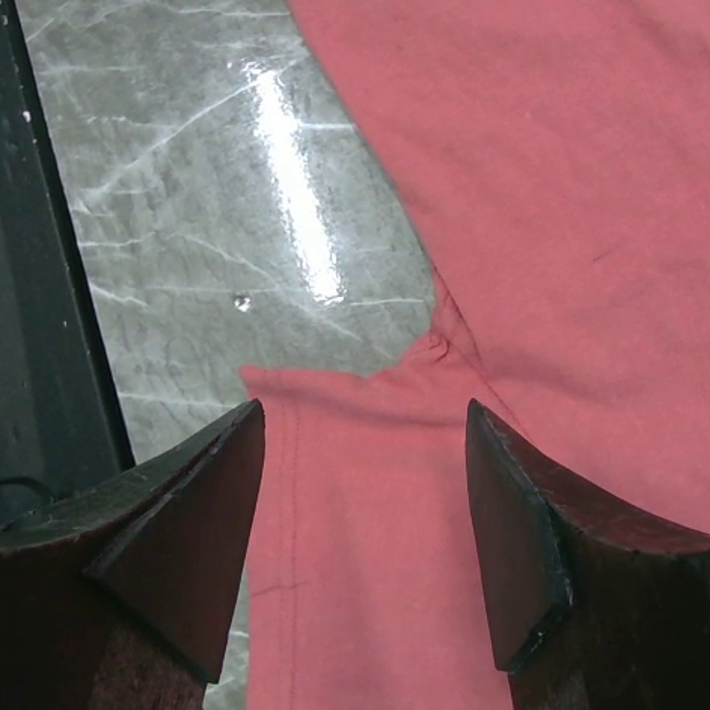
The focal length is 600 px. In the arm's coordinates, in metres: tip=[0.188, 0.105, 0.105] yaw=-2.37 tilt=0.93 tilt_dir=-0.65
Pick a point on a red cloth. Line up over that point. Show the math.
Red cloth: pixel (617, 160)
Going straight down, the gripper lands at: (418, 400)
Gap right in the picture ≈ 0.078 m
Gap up in the picture ≈ 0.093 m
Picture right, in the arm's axes = (cos(yaw), sin(yaw)) = (cos(-2.37), sin(-2.37)) = (-0.717, -0.697)
Picture up, in the arm's axes = (-sin(yaw), cos(yaw)) = (0.697, -0.717)
Move = gap right * picture right + gap up * picture up = 0.078 * (-0.717, -0.697) + 0.093 * (0.697, -0.717) = (0.009, -0.121) m
Target = tip + move = (0.188, 0.105) + (0.009, -0.121) = (0.197, -0.016) m
Distance to move = sqrt(0.009^2 + (-0.121)^2) = 0.121 m
Lined up before moving (within 0.02 m)? 0.121 >= 0.02, so no
